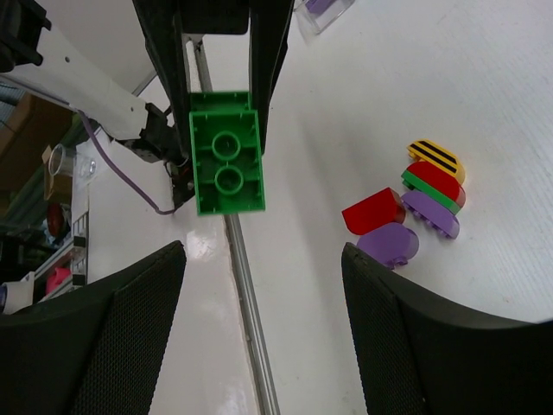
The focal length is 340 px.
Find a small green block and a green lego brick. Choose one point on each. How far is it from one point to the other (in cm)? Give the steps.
Small green block: pixel (411, 181), depth ≈ 36.4 cm
Green lego brick: pixel (225, 136), depth ≈ 15.9 cm
Offset across the image ≈ 17.0 cm
Depth offset = 36.4 - 15.9 = 20.5 cm
Total distance = √(offset across the image² + depth offset²) = √(17.0² + 20.5²) = 26.6 cm
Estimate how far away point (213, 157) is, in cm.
16.3
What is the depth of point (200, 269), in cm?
58.9
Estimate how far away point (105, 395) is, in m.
0.083
